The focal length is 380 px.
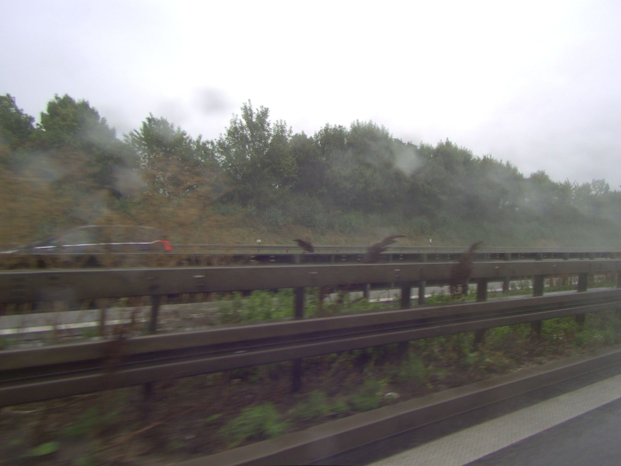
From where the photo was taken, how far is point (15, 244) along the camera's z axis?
3.64 meters

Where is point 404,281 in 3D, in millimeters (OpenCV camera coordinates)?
(987, 485, 3987)

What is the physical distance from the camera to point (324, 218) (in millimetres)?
32222

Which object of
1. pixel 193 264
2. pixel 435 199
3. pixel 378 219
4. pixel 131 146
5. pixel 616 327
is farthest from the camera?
pixel 435 199

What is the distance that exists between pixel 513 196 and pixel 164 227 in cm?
5494

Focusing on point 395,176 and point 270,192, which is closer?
point 270,192

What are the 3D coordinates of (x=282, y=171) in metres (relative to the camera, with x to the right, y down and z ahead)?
(-2.46, -5.15, 33.61)

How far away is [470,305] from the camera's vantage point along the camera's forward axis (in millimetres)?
4158

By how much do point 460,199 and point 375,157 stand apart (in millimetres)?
15504

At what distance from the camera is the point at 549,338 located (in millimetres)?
4946

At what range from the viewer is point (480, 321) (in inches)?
169

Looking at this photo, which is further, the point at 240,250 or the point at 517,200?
the point at 517,200

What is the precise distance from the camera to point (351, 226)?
3320 cm

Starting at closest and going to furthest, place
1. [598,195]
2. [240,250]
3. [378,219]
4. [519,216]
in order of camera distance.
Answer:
1. [240,250]
2. [378,219]
3. [519,216]
4. [598,195]

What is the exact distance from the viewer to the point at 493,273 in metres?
4.60

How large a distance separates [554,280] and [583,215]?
207 ft

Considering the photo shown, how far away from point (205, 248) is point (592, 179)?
7935cm

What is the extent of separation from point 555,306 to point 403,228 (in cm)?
3133

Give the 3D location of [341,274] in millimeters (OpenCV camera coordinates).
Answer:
(296, 377, 3596)

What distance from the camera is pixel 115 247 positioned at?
387 centimetres

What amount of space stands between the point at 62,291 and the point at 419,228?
125 feet

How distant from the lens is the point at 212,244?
3.74 metres

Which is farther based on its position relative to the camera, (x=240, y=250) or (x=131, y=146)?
(x=131, y=146)
